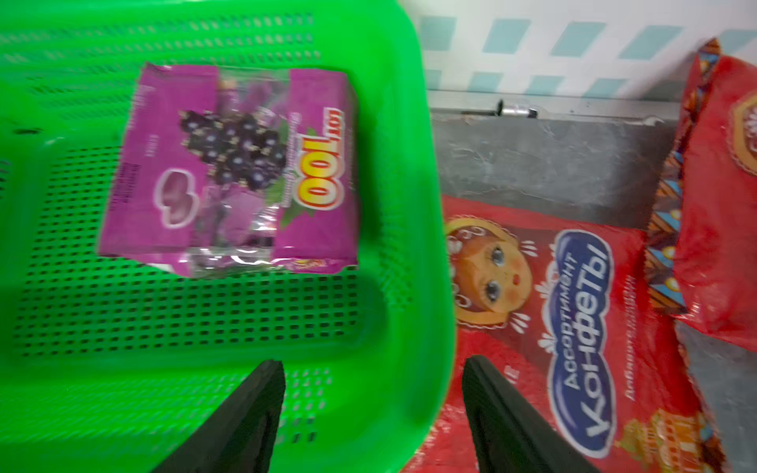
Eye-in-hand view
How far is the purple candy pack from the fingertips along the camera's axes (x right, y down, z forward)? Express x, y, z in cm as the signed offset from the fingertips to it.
[-9.3, -7.4, 8.0]
